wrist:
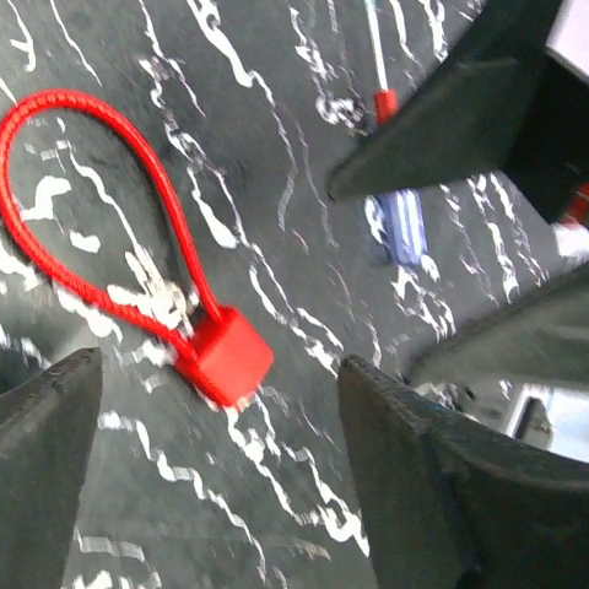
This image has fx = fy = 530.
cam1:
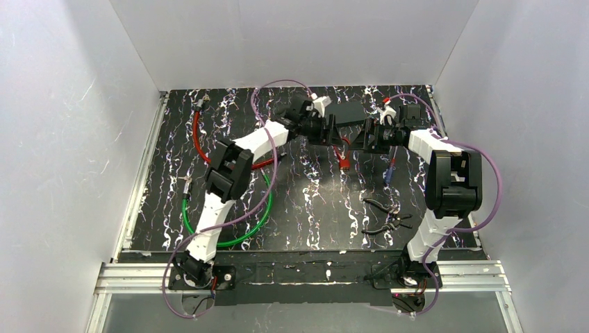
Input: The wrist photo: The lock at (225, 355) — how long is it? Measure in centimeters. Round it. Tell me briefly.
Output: The object referred to as the lock at (225, 355) is roughly 13 cm long.
